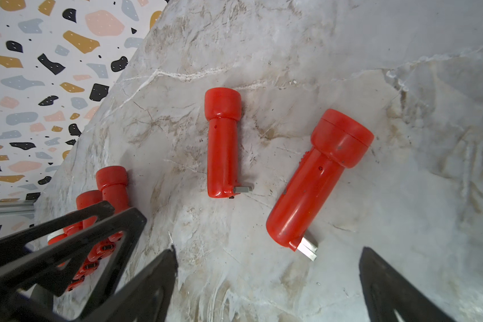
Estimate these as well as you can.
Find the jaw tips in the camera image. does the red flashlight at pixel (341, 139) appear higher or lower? higher
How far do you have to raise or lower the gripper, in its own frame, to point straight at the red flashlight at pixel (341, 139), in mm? 29 mm up
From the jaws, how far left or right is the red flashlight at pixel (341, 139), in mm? 55 mm right
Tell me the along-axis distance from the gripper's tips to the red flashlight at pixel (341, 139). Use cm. ~7.3 cm
